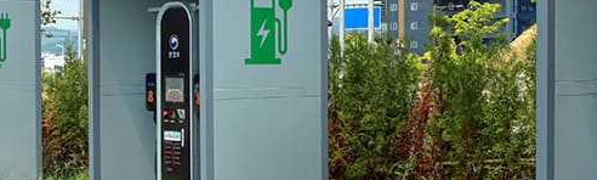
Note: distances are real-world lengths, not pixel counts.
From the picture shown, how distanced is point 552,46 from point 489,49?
3.84 meters

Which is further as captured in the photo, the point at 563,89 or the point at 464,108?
the point at 464,108

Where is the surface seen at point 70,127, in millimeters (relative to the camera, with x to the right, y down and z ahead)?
(-3052, 496, 16473)

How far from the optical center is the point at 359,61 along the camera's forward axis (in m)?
12.4

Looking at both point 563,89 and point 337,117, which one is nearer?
point 563,89

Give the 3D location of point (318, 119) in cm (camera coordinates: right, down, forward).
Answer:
(18, 27, 1103)

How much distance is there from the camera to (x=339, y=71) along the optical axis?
12.6 m

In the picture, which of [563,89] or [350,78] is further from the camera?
[350,78]

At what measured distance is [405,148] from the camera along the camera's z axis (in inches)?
477

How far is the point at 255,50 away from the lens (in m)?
10.6

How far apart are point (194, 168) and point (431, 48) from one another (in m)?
2.67

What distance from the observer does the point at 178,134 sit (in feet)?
37.2

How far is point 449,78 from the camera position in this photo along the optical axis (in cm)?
1159

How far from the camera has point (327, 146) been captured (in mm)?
11136

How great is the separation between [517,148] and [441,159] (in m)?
0.93

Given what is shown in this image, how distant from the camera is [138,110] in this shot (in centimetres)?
1241

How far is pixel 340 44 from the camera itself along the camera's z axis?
41.9ft

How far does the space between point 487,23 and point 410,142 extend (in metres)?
13.5

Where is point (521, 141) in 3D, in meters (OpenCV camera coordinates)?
(2.02, 0.47, 11.05)

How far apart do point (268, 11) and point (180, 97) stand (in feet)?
4.17

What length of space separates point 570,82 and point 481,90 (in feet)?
11.7
